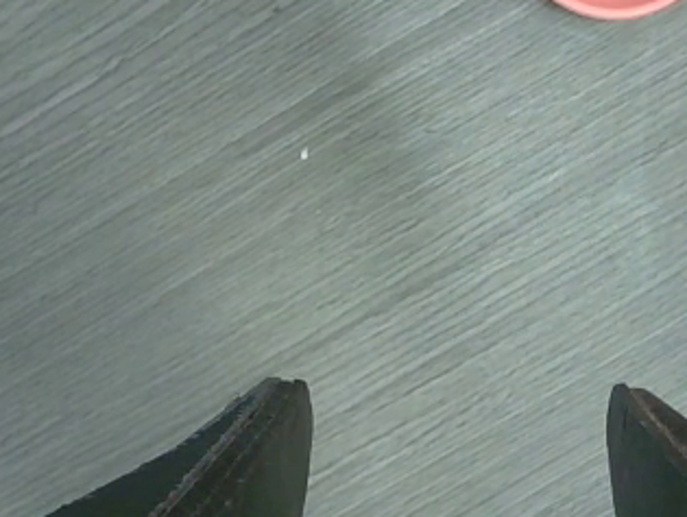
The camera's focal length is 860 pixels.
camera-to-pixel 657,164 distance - 0.270 m.
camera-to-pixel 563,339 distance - 0.285 m.
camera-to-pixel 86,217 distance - 0.284 m.
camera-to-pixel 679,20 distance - 0.259 m.
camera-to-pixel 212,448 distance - 0.112 m.
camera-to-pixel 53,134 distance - 0.278 m.
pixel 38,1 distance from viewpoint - 0.269 m.
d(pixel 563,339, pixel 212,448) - 0.196 m.
